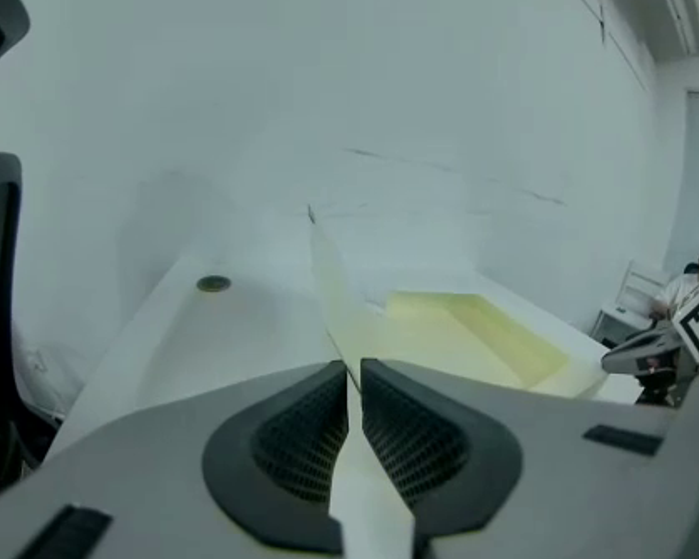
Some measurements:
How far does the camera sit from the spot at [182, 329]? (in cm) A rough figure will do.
about 36 centimeters

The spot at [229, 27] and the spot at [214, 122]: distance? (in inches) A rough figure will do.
about 9 inches

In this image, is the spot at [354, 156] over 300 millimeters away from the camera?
yes

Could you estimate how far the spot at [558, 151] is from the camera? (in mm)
about 753 millimeters

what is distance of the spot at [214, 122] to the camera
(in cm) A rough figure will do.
about 44 centimeters

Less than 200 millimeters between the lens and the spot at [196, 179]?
no

